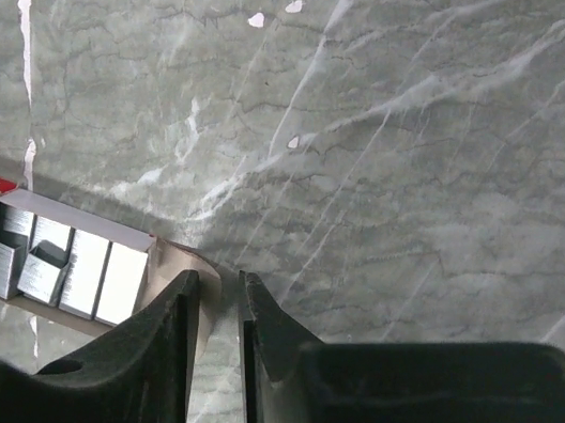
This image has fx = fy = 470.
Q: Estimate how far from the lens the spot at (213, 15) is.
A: About 0.130m
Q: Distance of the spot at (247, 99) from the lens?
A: About 0.136m
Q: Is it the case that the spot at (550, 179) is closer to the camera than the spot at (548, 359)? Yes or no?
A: No
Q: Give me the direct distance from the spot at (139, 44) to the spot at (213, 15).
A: About 0.023m
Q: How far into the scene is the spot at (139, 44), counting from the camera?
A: About 0.133m
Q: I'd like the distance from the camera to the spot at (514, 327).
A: About 0.151m
